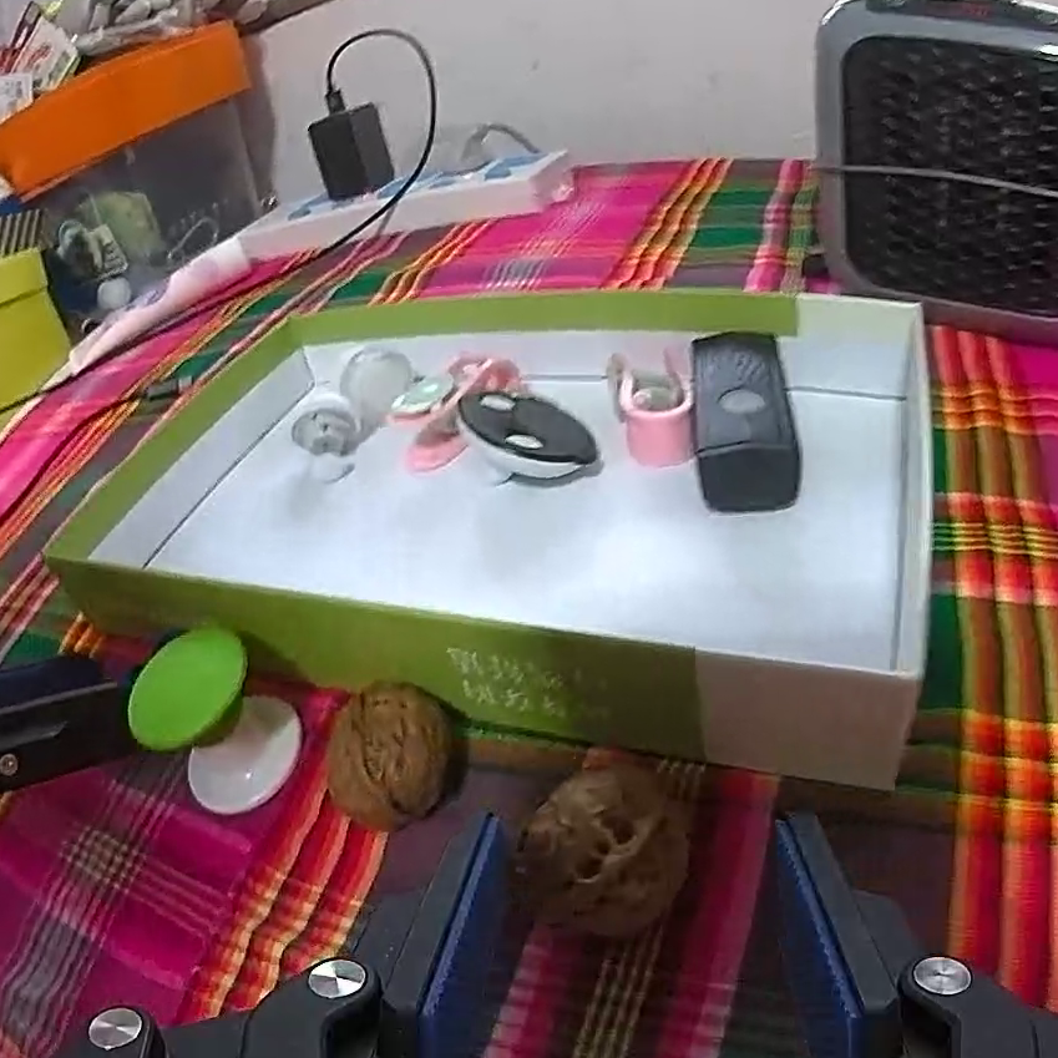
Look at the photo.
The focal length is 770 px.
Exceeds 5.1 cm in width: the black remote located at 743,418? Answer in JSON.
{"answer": false}

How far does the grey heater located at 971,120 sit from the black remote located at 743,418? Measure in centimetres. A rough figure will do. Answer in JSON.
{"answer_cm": 14}

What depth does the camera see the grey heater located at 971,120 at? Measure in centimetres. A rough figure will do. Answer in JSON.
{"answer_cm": 19}

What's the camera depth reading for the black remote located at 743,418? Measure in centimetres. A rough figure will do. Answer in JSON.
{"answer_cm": 19}

